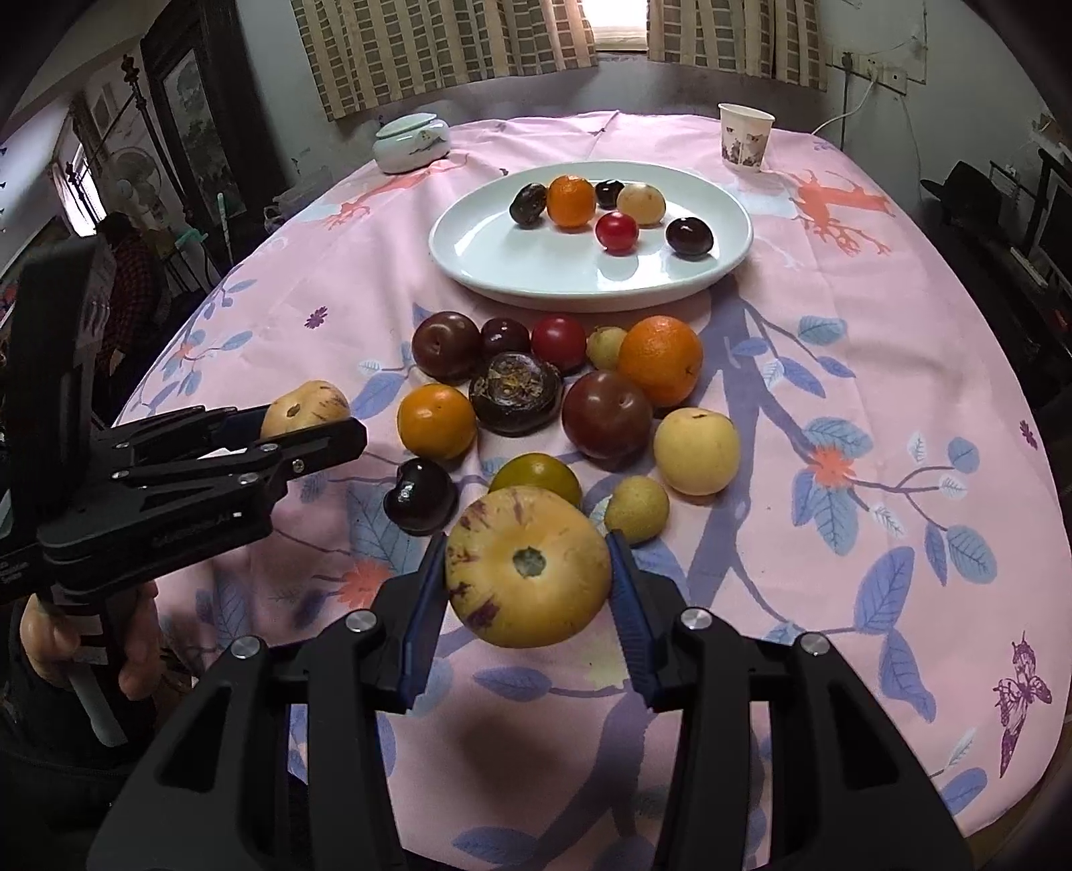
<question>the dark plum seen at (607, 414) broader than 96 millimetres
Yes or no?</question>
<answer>No</answer>
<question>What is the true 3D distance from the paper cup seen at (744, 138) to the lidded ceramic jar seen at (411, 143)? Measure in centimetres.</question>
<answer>49.5 centimetres</answer>
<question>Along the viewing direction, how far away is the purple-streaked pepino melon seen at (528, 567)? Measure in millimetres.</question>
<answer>99 millimetres</answer>
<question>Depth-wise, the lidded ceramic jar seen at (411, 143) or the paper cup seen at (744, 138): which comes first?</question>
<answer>The paper cup</answer>
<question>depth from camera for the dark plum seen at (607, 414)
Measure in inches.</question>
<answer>6.7 inches</answer>
